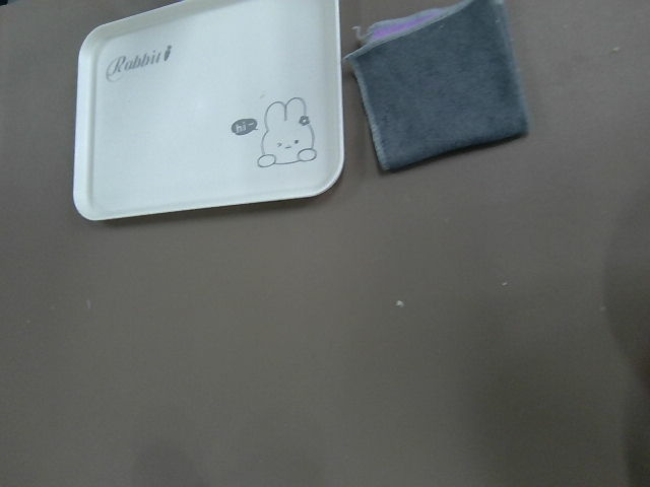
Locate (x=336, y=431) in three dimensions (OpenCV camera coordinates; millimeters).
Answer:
(9, 161, 399)

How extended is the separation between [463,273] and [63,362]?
1.397 ft

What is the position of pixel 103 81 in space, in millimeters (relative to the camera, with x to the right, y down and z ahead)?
(-250, -180, 526)

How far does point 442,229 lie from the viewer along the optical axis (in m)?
0.39

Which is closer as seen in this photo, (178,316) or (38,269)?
(178,316)

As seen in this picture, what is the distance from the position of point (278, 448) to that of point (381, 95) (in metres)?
0.32

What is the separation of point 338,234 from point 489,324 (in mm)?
145

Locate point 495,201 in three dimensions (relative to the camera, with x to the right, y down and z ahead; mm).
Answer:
(135, -33, 376)

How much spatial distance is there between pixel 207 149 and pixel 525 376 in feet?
1.16

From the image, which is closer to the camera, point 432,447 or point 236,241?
point 432,447

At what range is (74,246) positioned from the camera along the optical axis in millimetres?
516

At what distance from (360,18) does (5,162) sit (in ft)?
1.49

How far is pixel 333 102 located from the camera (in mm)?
429

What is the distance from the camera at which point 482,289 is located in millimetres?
372

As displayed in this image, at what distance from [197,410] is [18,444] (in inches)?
9.28

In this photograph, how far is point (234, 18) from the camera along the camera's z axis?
18.73 inches

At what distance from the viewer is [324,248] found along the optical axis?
16.51 inches

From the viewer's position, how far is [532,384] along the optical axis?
354 millimetres

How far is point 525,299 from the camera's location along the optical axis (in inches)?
14.23

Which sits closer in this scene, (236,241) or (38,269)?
(236,241)

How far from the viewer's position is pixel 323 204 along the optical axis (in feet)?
1.39

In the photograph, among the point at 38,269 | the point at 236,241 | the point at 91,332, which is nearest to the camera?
the point at 236,241

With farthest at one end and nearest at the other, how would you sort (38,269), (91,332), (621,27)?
(38,269)
(91,332)
(621,27)
